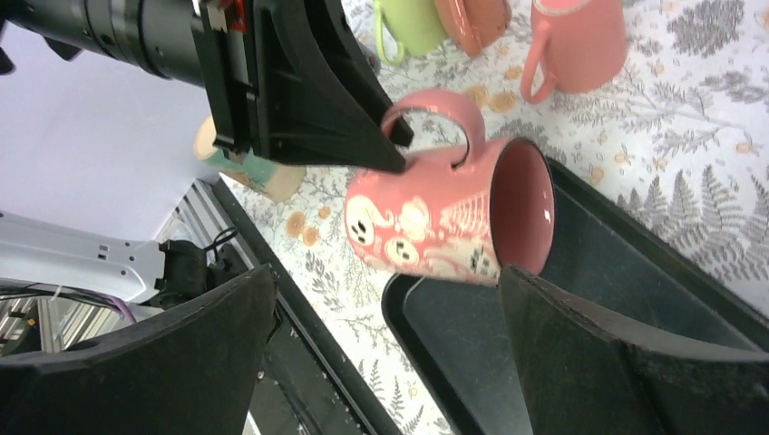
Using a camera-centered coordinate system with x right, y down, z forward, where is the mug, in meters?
(0.026, 0.003, 0.215)
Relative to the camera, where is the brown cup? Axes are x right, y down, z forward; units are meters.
(0.099, -0.238, 0.456)
